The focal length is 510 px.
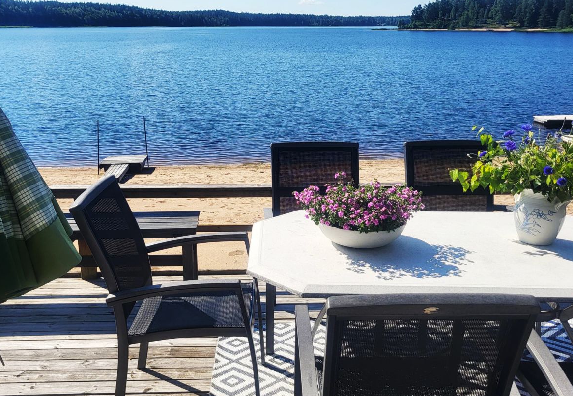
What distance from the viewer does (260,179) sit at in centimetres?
970

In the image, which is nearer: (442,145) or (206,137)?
(442,145)

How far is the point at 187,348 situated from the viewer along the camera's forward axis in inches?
104

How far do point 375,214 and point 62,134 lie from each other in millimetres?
15540

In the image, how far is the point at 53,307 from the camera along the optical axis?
309 centimetres

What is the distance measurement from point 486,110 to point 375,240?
1970 centimetres

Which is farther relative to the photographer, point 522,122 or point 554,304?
point 522,122

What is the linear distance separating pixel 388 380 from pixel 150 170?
33.6 feet

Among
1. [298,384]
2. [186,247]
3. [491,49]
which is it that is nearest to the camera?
[298,384]

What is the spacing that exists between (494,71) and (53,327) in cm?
3572

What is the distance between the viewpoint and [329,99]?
22223 mm

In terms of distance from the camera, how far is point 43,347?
263cm

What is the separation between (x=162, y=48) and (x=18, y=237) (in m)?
59.6

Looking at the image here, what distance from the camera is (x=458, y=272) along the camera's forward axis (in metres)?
1.84

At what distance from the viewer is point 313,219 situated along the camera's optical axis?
2.00m

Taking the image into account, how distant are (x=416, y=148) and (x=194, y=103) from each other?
1939cm

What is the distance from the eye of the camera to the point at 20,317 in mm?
2972

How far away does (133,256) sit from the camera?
220 cm

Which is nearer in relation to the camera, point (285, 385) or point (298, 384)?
point (298, 384)

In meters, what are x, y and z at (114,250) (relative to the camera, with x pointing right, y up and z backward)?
(-0.68, -0.21, -2.02)

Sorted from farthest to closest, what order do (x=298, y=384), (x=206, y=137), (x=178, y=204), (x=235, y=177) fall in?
(x=206, y=137), (x=235, y=177), (x=178, y=204), (x=298, y=384)

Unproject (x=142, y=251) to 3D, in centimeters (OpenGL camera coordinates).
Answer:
(-65, -24, -231)

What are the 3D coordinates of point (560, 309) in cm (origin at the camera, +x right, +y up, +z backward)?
(124, -51, -234)
